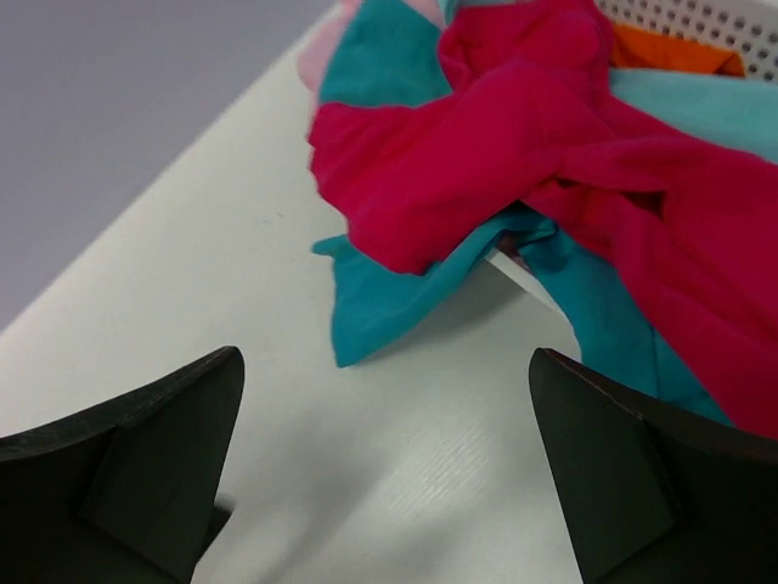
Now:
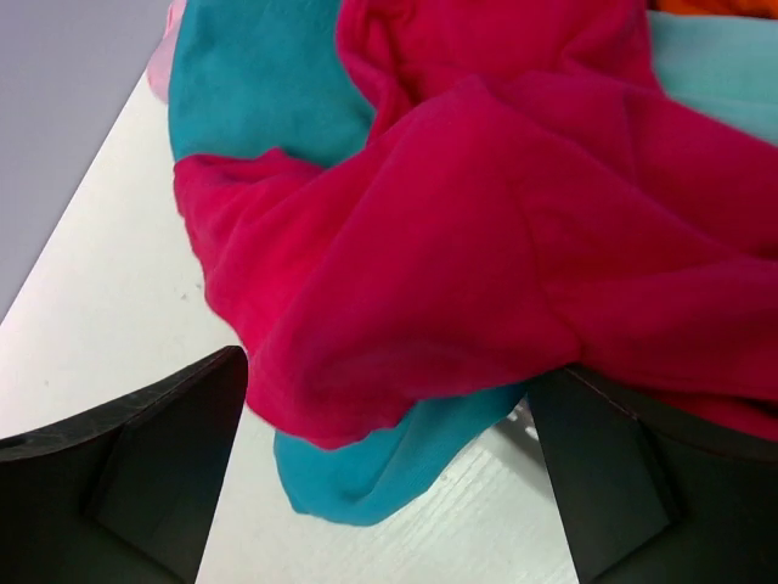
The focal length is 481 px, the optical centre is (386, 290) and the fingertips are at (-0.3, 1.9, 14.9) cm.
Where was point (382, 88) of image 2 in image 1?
[460, 70]
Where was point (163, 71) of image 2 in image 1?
[313, 60]
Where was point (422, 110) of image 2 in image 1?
[489, 74]
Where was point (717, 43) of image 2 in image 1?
[642, 79]
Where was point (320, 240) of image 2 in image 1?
[409, 146]
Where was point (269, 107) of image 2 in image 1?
[386, 80]
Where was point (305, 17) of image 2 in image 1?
[416, 36]
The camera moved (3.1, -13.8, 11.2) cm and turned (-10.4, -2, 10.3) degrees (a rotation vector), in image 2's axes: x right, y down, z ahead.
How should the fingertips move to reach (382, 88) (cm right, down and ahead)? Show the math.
Same point in image 1: (460, 70)
Lens distortion: small
Corrected for the turn = (460, 70) rotated by (10.4, 2, -10.3) degrees = (433, -61)
Shift in y = -61 - 88 = -149 px
Pixels from centre = -61 - 290 = -351 px
Depth = (focal length * move down - pixels from centre * move ahead) / shift = (481 * (-13.8) - (-351) * 11.2) / (-149) = (-6637.8 - (-3931.2)) / (-149) = -2706.6 / (-149) = 18.2 cm
Right of the camera = (x - centre x) * depth / focal length = (382 - 386) * 18.2 / 481 = -0.2 cm
Down from the camera = (y - centre y) * depth / focal length = (88 - 290) * 18.2 / 481 = -7.6 cm
From the fingertips = (right, down, depth) - fingertips = (-0.2, -7.6, 18.2) - (-0.3, 1.9, 14.9) = (0.1, -9.5, 3.3) cm
Between the fingers? no
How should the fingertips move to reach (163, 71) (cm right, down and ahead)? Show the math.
Same point in image 1: (313, 60)
Lens distortion: small
Corrected for the turn = (313, 60) rotated by (10.4, 2, -10.3) degrees = (271, -38)
Shift in y = -38 - 71 = -109 px
Pixels from centre = -38 - 290 = -328 px
Depth = (focal length * move down - pixels from centre * move ahead) / shift = (481 * (-13.8) - (-328) * 11.2) / (-109) = (-6637.8 - (-3673.6)) / (-109) = -2964.2 / (-109) = 27.2 cm
Right of the camera ≈ -12.8 cm
Down from the camera ≈ -12.6 cm
From the fingertips = (right, down, depth) - fingertips = (-12.8, -12.6, 27.2) - (-0.3, 1.9, 14.9) = (-12.5, -14.5, 12.3) cm
Between the fingers? no
